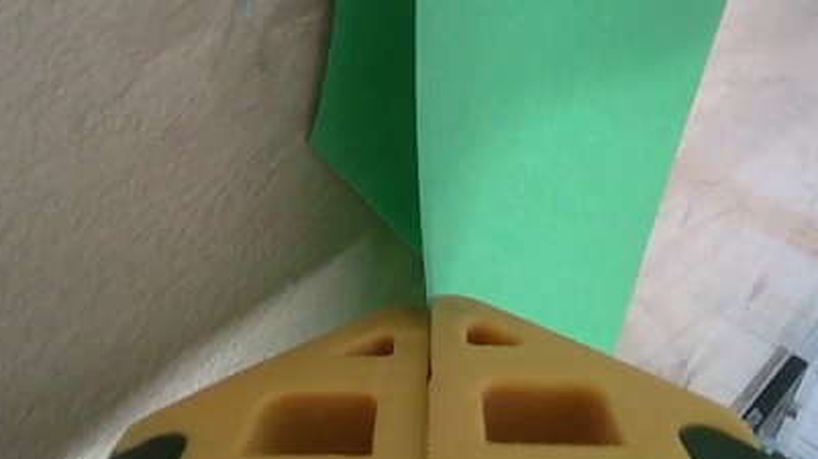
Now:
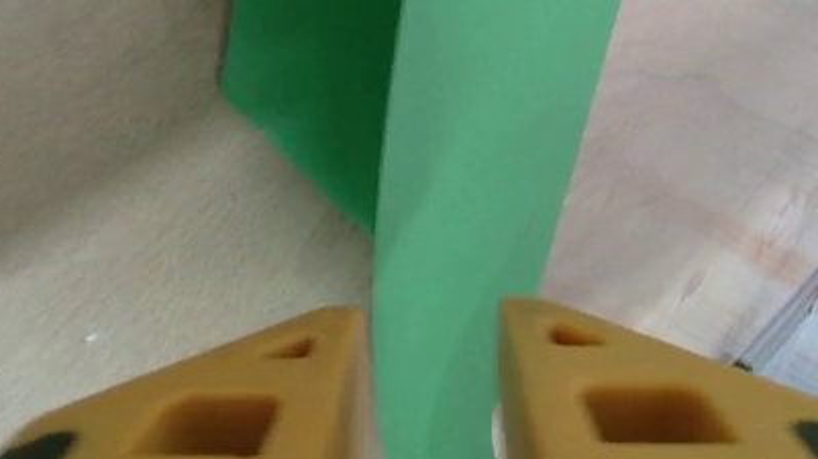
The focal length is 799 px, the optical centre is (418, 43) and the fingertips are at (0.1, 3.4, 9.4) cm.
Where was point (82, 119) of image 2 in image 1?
[116, 217]
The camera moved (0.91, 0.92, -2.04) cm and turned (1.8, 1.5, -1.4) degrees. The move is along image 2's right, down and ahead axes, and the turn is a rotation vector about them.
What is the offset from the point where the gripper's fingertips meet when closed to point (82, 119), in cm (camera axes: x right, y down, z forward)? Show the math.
In image 1: (116, 217)
Lens distortion: small
With the camera's turn undone = (116, 217) rotated by (-1.8, -1.5, 1.4) degrees = (85, 238)
Parallax in y = 238 - 119 = 119 px
Pixels from centre = 238 - 43 = 195 px
Depth = (focal length * move down - pixels from centre * move ahead) / parallax = (799 * 0.92 - 195 * (-2.04)) / 119 = (735.08 - (-397.8)) / 119 = 1132.88 / 119 = 9.5 cm
Right of the camera = (x - centre x) * depth / focal length = (82 - 418) * 9.5 / 799 = -4.0 cm
Down from the camera = (y - centre y) * depth / focal length = (119 - 43) * 9.5 / 799 = 0.9 cm
Offset = (right, down, depth) - fingertips = (-4.0, 0.9, 9.5) - (0.1, 3.4, 9.4) = (-4.1, -2.5, 0.1) cm
Between the fingers? no
